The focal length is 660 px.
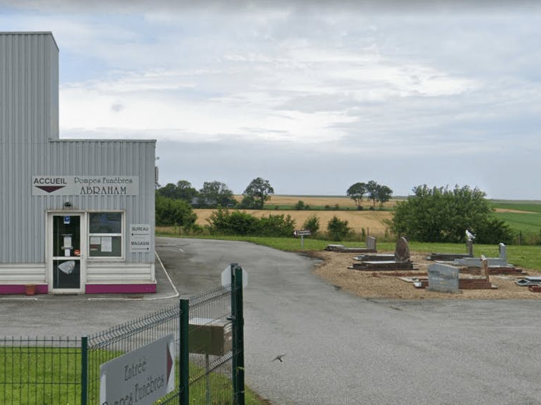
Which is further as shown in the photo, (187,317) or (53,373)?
(53,373)

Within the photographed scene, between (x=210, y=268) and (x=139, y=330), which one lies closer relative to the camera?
(x=139, y=330)

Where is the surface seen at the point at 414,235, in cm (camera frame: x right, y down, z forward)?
(1105, 252, 5065)

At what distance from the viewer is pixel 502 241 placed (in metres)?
48.2

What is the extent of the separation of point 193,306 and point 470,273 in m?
21.8

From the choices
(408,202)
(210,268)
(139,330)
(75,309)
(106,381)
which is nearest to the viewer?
(106,381)

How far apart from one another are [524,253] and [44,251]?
92.5 feet

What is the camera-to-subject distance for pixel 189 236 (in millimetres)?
50600

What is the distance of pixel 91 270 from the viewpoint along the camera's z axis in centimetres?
1969

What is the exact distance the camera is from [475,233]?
4926 centimetres

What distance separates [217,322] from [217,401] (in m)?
1.26

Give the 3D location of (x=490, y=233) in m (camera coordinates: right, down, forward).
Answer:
(16.48, 2.31, 49.60)

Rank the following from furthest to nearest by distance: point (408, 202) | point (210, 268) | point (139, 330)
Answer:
point (408, 202) → point (210, 268) → point (139, 330)

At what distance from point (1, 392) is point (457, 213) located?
44.4 metres

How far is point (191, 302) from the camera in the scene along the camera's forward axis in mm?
14709

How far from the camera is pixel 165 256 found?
32618mm

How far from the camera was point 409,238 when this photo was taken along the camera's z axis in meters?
50.7

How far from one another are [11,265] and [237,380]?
41.5 ft

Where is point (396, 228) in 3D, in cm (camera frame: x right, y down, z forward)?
(987, 203, 5190)

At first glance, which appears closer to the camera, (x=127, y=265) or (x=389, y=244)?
(x=127, y=265)

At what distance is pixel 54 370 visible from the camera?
34.4ft

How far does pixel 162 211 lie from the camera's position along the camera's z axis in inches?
2144

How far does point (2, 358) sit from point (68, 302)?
7.03m
